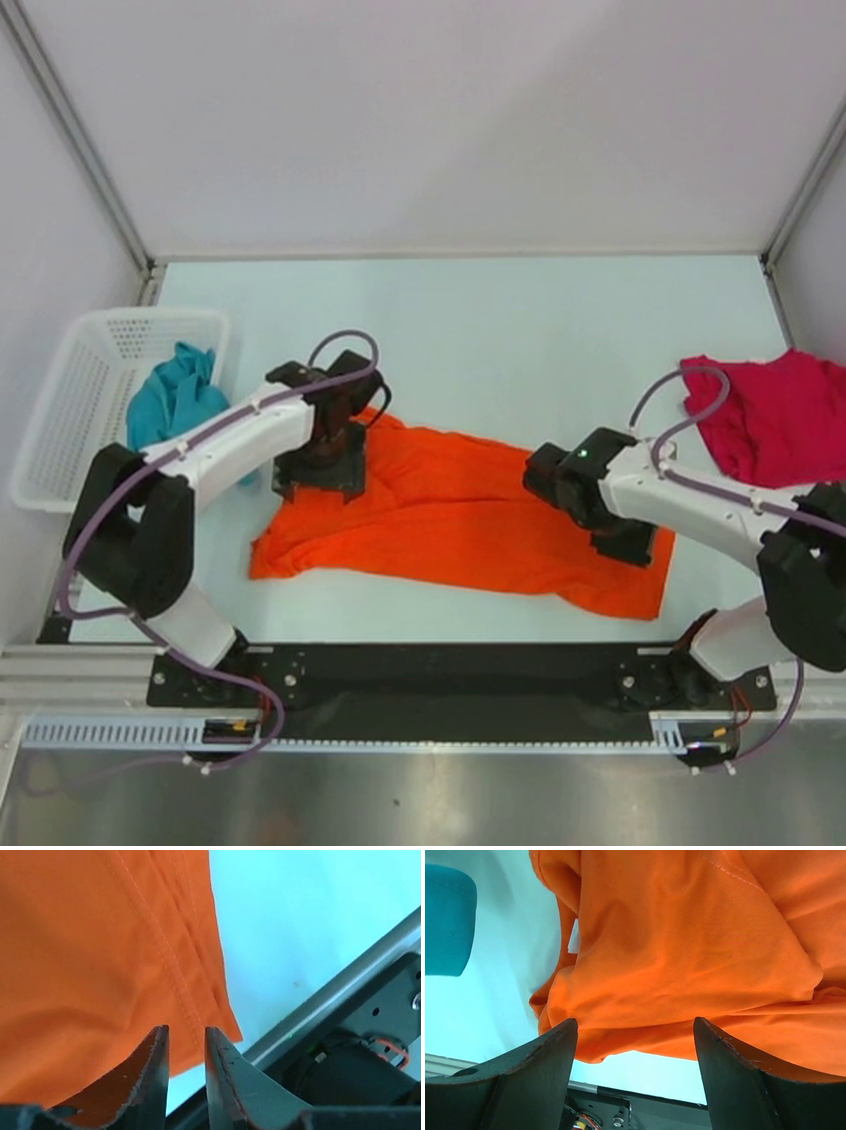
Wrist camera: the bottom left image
From the end effector fingertips to the orange cloth seen at (6, 913) it is 8.5 cm.
